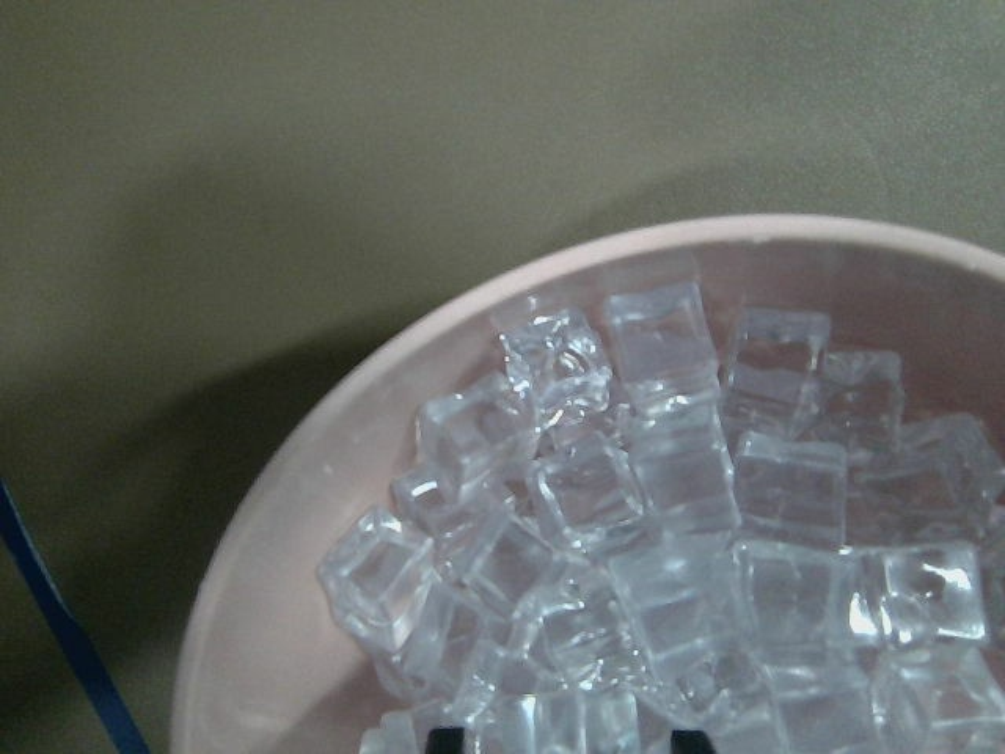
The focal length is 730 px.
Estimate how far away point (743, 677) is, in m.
0.161
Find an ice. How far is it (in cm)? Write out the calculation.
Position in the image: (790, 483)
Edge pixels: (735, 483), (845, 498)
Size in the image = √((845 − 735)² + (498 − 483)²) = 111 px
Real size ≈ 2.5 cm
Distance = focal length × real size / size in the image = 730 × 2.5 / 111 = 16.4 cm
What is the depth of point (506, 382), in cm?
16.4
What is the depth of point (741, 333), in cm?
16.5
